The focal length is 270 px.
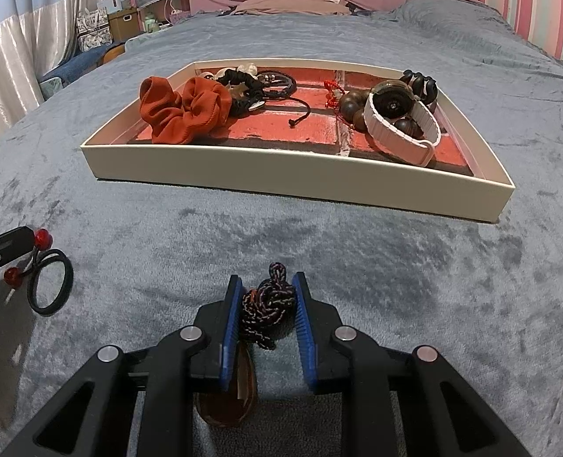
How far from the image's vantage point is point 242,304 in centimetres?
10.7

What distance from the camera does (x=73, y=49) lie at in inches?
47.28

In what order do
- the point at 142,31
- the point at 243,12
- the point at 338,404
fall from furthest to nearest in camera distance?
the point at 142,31, the point at 243,12, the point at 338,404

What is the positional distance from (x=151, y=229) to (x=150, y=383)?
0.120m

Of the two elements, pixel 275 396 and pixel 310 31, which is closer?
pixel 275 396

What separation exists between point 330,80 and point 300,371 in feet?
1.118

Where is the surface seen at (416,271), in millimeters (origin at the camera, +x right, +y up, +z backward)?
(75, -24, -136)

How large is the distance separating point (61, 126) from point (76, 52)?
73.58 inches

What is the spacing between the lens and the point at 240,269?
0.138m

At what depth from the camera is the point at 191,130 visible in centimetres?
20.3

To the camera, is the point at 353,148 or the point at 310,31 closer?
the point at 353,148

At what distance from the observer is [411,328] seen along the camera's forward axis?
116 mm

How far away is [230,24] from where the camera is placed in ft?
2.697

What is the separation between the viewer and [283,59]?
311mm

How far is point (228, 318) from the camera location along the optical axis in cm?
8.4

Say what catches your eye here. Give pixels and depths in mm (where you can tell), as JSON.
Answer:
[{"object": "grey bed", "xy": [352, 244], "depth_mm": 148}, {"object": "white strap", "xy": [405, 139], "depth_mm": 178}, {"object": "rust-orange scrunchie", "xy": [185, 110], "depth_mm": 213}, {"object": "cream tray", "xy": [308, 176], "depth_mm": 158}, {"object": "hair tie", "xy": [49, 284]}]

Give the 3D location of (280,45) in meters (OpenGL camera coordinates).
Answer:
(0.005, 0.407, -0.507)

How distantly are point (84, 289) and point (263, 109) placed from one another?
9.24 inches
